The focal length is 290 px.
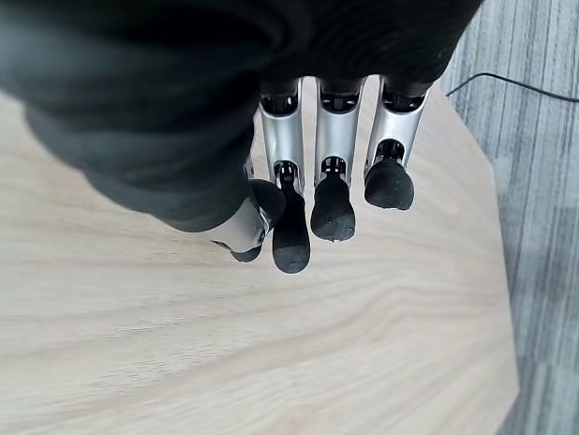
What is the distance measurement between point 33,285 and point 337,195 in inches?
5.36

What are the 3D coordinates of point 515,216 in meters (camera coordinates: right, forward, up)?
(0.469, 0.633, 0.002)

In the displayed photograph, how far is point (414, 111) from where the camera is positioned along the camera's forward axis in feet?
0.434

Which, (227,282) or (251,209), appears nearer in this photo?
(251,209)

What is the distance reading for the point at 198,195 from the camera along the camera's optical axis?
0.066 metres

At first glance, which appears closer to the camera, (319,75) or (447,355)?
(319,75)

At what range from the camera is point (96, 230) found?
133mm

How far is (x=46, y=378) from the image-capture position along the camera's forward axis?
0.376 feet

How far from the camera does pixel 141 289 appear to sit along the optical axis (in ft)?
0.461

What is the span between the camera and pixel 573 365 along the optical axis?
0.522 meters

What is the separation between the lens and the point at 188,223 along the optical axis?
0.077m

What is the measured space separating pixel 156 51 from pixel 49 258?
0.126 m

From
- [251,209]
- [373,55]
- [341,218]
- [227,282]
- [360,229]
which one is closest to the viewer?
[373,55]

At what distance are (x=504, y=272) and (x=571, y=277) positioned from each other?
0.335ft

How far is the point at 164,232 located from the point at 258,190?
68 mm

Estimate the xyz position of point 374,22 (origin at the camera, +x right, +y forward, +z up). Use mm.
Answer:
(16, 59, 38)

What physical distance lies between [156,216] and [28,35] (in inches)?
1.70

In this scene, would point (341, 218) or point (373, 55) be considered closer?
point (373, 55)

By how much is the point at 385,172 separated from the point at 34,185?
6.01 inches

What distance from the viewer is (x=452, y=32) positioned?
74mm

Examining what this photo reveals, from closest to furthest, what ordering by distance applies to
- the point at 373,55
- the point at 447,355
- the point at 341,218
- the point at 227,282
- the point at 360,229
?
the point at 373,55
the point at 341,218
the point at 227,282
the point at 360,229
the point at 447,355

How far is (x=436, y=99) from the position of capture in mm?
443

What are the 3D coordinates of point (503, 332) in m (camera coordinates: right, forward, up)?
(0.424, 0.592, -0.228)
